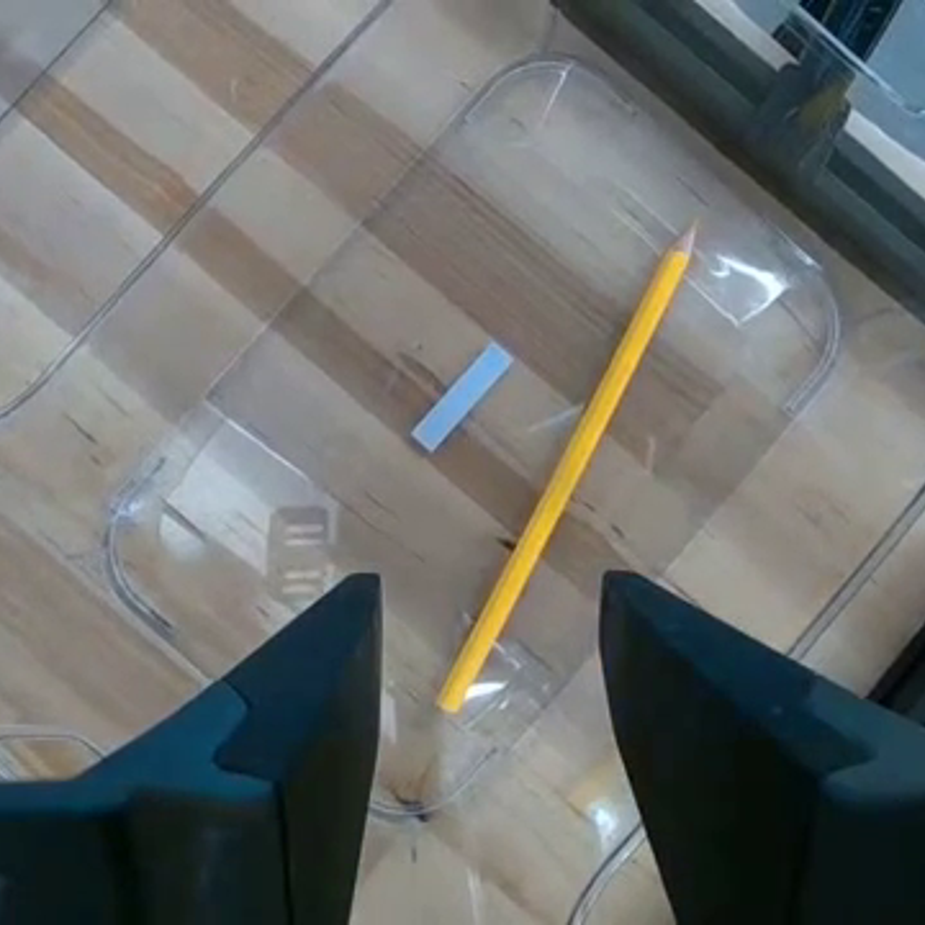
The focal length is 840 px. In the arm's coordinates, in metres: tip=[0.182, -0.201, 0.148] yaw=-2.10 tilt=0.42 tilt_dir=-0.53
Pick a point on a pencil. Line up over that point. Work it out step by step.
Pencil: at (574, 463)
Going straight down, the gripper lands at: (454, 552)
Offset right in the picture ≈ 0.039 m
Offset up in the picture ≈ 0.029 m
Picture right, in the arm's axes = (cos(yaw), sin(yaw)) = (cos(-2.10), sin(-2.10)) = (-0.505, -0.863)
Picture up, in the arm's axes = (-sin(yaw), cos(yaw)) = (0.863, -0.505)
Move = offset right × picture right + offset up × picture up = 0.039 × (-0.505, -0.863) + 0.029 × (0.863, -0.505) = (0.005, -0.048) m
Goal = tip + move = (0.182, -0.201) + (0.005, -0.048) = (0.187, -0.249) m
Length of the move = √(0.005² + (-0.048)²) = 0.048 m
Lined up before the move (within 0.02 m)? 0.048 ≥ 0.02, so no
